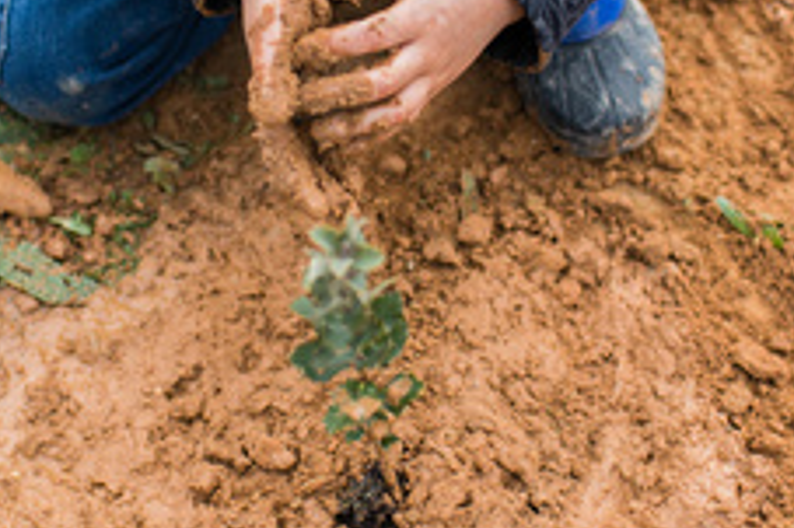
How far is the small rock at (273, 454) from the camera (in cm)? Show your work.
Endpoints: (248, 454), (297, 454)
Real size ≈ 2.5 cm
Size in the image = 297 - 248 = 49 px
Focal length ≈ 1590 px
Distance from the camera = focal length · real size / size in the image = 1590 · 2.5 / 49 = 81.1 cm
